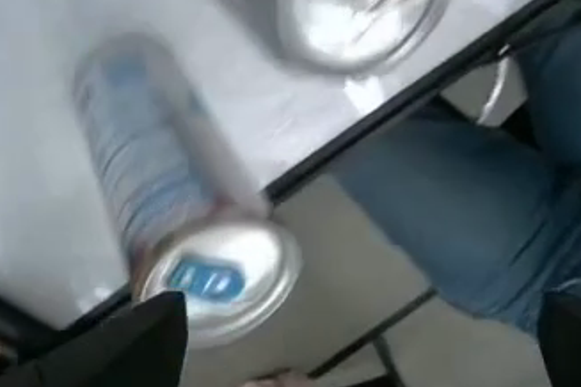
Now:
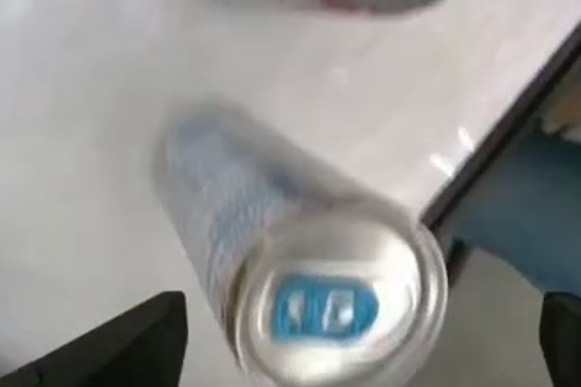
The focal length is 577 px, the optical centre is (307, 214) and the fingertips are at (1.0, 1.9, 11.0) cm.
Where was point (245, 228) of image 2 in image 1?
[164, 213]
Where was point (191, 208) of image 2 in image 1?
[111, 156]
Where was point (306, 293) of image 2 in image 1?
[197, 269]
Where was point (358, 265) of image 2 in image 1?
[238, 256]
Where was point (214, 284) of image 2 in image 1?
[127, 239]
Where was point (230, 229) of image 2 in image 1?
[150, 206]
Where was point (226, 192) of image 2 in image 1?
[150, 164]
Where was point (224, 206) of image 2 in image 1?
[147, 179]
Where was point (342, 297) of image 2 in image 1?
[221, 275]
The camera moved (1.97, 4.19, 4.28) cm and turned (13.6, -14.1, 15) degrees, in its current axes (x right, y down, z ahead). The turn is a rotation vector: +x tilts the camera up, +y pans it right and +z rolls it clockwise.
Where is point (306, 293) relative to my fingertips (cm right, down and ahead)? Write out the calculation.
Same point in image 1: (197, 269)
Lens distortion: small
Corrected for the turn = (197, 269) rotated by (-13.6, 14.1, -15) degrees = (375, 420)
Disparity in y = 420 - 293 = 127 px
Pixels from centre = 420 - 214 = 206 px
Depth = (focal length · move down - pixels from centre · move ahead) / disparity = (577 · 4.19 - 206 · 4.28) / 127 = (2417.63 - 881.68) / 127 = 1535.95 / 127 = 12.1 cm
Right of the camera = (x - centre x) · depth / focal length = (306 - 307) · 12.1 / 577 = 0.0 cm
Down from the camera = (y - centre y) · depth / focal length = (293 - 214) · 12.1 / 577 = 1.7 cm
From the fingertips = (right, down, depth) - fingertips = (0.0, 1.7, 12.1) - (1.0, 1.9, 11.0) = (-1.0, -0.2, 1.1) cm
Between the fingers? maybe
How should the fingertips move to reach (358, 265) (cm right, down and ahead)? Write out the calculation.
Same point in image 1: (238, 256)
Lens distortion: small
Corrected for the turn = (238, 256) rotated by (-13.6, 14.1, -15) degrees = (413, 397)
Disparity in y = 397 - 265 = 132 px
Pixels from centre = 397 - 214 = 183 px
Depth = (focal length · move down - pixels from centre · move ahead) / disparity = (577 · 4.19 - 183 · 4.28) / 132 = (2417.63 - 783.24) / 132 = 1634.39 / 132 = 12.4 cm
Right of the camera = (x - centre x) · depth / focal length = (358 - 307) · 12.4 / 577 = 1.1 cm
Down from the camera = (y - centre y) · depth / focal length = (265 - 214) · 12.4 / 577 = 1.1 cm
From the fingertips = (right, down, depth) - fingertips = (1.1, 1.1, 12.4) - (1.0, 1.9, 11.0) = (0.1, -0.8, 1.4) cm
Between the fingers? no
